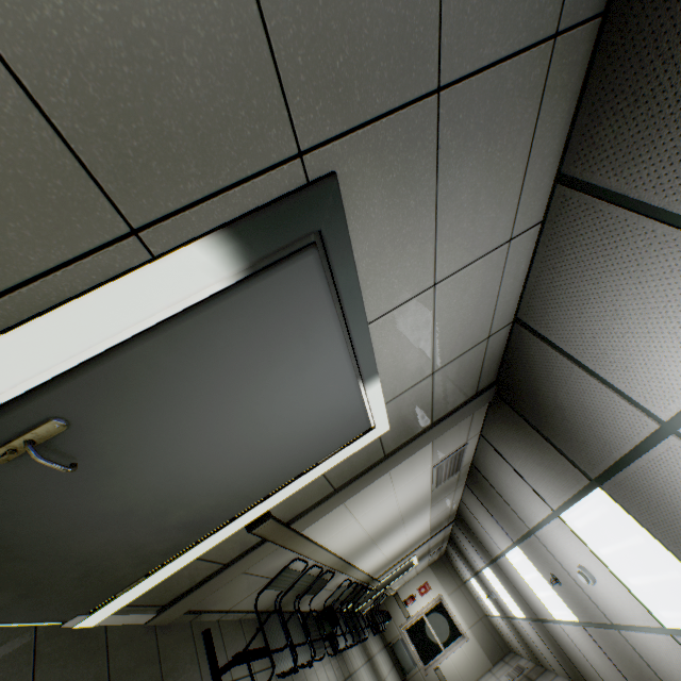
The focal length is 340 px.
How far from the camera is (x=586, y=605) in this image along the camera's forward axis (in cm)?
378

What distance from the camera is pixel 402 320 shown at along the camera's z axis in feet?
5.66

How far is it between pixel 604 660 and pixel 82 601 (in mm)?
5710

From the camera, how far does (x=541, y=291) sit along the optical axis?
2025 mm

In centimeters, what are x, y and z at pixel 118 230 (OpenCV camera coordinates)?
(-55, -28, 85)

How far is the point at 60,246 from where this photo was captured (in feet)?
2.66

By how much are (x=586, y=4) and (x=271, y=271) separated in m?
1.36

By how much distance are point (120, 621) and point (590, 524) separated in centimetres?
361

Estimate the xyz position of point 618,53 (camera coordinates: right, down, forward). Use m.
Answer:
(0.96, -0.99, 1.18)

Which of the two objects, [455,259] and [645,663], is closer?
[455,259]

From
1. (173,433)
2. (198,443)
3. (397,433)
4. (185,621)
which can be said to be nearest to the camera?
(173,433)

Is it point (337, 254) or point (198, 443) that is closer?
point (337, 254)

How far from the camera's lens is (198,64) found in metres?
0.73

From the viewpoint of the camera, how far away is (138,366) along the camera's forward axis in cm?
111

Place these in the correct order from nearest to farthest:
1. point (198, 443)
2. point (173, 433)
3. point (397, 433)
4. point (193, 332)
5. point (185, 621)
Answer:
1. point (193, 332)
2. point (173, 433)
3. point (198, 443)
4. point (397, 433)
5. point (185, 621)

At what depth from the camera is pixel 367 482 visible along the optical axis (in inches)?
115

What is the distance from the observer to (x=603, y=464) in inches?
91.7

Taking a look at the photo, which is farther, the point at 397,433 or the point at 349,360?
the point at 397,433

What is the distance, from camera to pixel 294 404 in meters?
1.68

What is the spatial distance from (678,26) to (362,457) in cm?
256

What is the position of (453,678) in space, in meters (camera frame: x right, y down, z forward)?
(3.46, 10.32, 10.41)

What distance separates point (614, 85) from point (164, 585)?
138 inches

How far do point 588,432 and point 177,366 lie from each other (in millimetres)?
2560
